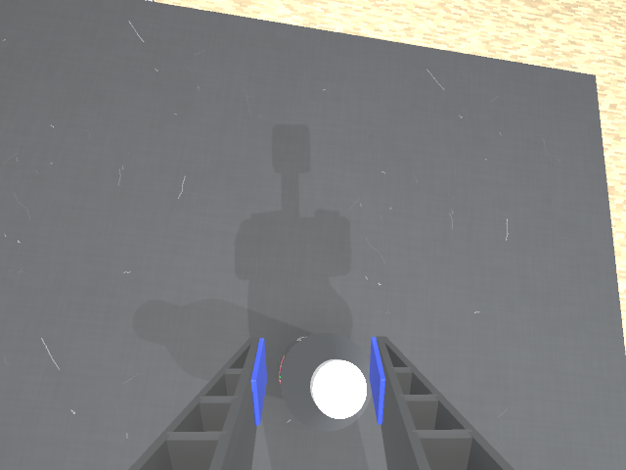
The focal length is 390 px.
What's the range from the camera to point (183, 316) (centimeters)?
Looks like 36.2 centimeters.
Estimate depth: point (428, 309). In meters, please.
0.389 meters, roughly.
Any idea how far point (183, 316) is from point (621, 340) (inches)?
Straight line: 17.2 inches.
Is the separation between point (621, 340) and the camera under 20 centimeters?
Nope
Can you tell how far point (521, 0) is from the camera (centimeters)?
171.1 centimeters or so.
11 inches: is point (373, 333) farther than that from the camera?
Yep
